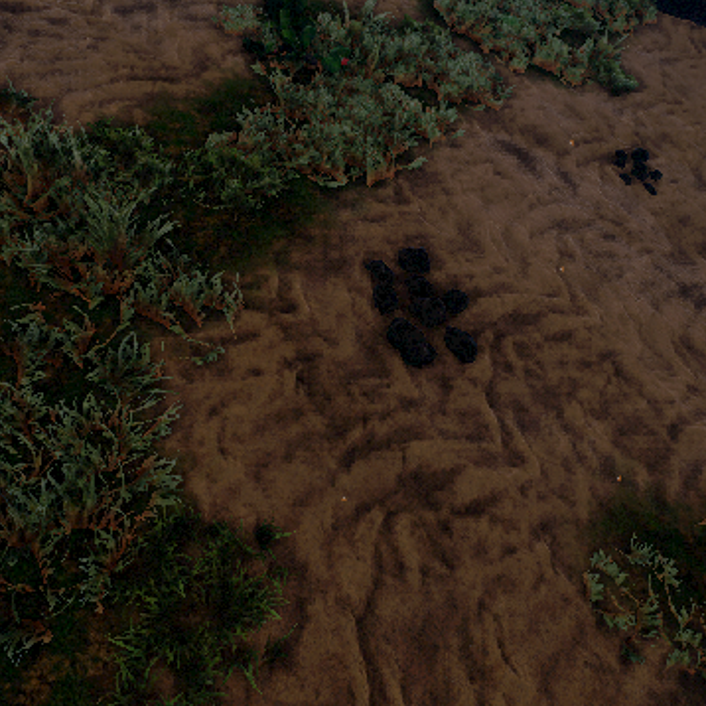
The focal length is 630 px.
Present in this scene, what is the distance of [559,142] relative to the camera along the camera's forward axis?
5575mm

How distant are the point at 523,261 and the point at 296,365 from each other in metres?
1.98

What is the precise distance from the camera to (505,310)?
385 cm

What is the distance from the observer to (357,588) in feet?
8.29

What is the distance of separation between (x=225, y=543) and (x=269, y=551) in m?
0.17

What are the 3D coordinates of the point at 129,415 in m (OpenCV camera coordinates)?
(-0.94, 0.25, 2.71)

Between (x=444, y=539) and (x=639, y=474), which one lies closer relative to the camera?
(x=444, y=539)

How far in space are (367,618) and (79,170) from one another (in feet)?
8.67

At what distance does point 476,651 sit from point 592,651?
0.53 meters

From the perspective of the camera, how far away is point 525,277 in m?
4.17

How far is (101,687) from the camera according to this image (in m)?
2.11

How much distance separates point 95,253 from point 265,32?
10.2 ft

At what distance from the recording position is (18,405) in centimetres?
252

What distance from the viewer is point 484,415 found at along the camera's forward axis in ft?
10.7

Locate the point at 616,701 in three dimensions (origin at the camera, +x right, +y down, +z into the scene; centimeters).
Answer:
(104, 135, 257)

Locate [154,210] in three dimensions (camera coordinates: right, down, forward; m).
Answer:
(-1.11, -0.82, 3.52)

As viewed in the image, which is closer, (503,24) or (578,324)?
(578,324)

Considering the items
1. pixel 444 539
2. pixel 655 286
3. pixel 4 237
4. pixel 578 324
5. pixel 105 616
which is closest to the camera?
pixel 105 616

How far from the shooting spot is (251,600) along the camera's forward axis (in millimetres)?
2301

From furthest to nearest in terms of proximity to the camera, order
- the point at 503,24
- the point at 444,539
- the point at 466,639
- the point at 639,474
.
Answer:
1. the point at 503,24
2. the point at 639,474
3. the point at 444,539
4. the point at 466,639

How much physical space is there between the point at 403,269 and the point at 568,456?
1.43 metres

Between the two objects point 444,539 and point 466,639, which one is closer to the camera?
point 466,639

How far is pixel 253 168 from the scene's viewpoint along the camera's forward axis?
3846mm
